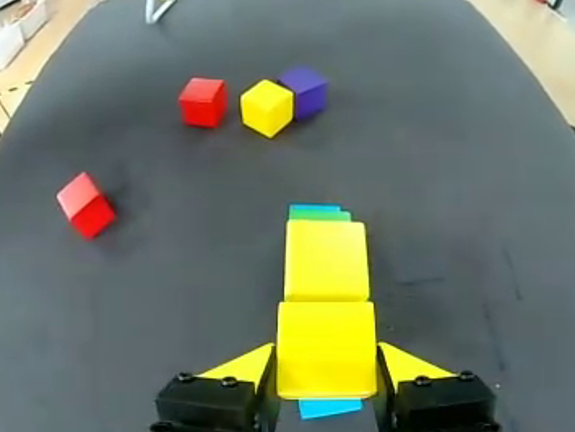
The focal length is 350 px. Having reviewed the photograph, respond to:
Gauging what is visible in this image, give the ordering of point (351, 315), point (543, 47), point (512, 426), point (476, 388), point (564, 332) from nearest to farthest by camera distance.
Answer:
point (476, 388) < point (351, 315) < point (512, 426) < point (564, 332) < point (543, 47)

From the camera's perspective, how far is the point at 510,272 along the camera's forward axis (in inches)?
8.25

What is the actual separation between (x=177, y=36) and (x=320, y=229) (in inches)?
14.35

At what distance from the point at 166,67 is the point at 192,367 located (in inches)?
11.80

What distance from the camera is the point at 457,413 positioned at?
0.070m

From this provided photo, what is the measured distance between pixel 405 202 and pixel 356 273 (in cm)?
14.1

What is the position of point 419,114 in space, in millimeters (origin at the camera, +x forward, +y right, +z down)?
(293, 121, -96)

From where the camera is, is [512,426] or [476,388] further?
[512,426]

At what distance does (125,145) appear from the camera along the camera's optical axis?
27.4 centimetres

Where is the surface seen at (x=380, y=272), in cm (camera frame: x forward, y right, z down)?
(21.3, 6.0, 3.6)

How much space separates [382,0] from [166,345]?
51.4cm

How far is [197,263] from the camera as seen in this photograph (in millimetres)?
218

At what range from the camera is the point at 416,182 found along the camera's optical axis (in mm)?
250

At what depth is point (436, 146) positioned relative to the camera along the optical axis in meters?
0.271

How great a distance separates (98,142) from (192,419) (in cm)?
27.9

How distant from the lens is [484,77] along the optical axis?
1.100 feet

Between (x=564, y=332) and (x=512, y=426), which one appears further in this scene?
(x=564, y=332)

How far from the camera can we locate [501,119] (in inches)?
11.64

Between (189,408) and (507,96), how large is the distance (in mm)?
413

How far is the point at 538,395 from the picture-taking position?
6.31 inches

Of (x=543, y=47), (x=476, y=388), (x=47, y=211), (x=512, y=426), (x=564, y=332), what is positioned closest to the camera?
(x=476, y=388)

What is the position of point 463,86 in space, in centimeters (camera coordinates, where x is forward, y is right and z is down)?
(32.0, 18.8, -14.4)
